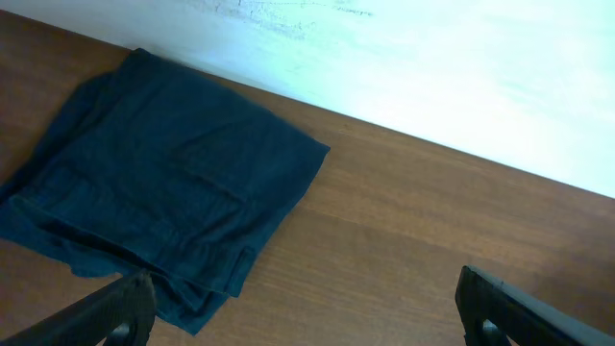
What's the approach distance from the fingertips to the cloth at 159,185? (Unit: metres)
Approx. 0.226 metres.

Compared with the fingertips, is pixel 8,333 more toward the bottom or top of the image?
Pixel 8,333 is nearer the bottom of the image than the fingertips.

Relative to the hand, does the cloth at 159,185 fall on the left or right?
Going by the photo, left.

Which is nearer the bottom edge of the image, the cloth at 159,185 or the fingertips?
The fingertips are nearer the bottom of the image than the cloth at 159,185.

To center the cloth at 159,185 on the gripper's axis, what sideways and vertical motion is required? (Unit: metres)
It's 0.163 metres to the left and 0.089 metres down.

